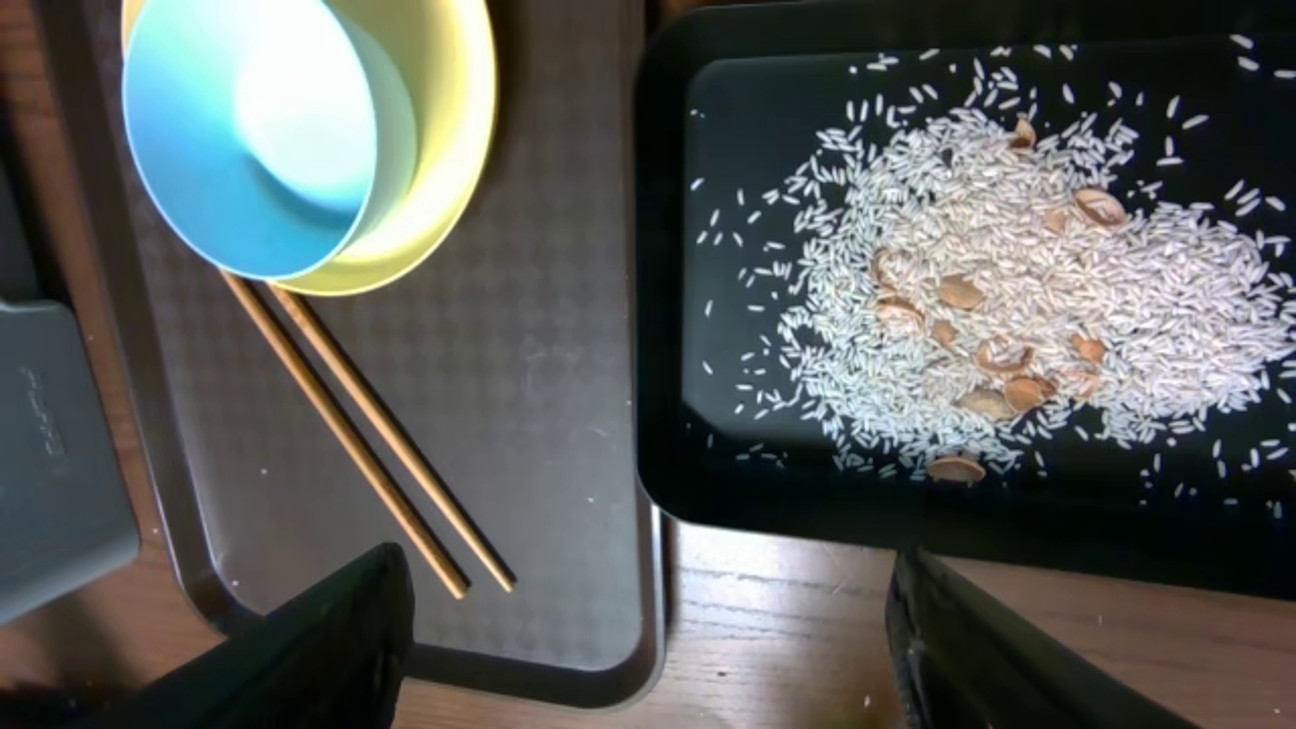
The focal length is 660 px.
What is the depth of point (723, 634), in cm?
31.9
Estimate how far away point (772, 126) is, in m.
0.25
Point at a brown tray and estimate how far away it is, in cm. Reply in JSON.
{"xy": [489, 343], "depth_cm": 30.6}
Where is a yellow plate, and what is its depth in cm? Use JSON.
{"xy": [456, 142], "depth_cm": 27.7}
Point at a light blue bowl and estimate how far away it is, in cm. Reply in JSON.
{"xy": [268, 124], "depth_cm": 30.1}
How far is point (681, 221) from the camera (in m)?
0.26
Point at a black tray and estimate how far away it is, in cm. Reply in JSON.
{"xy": [750, 84], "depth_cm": 24.7}
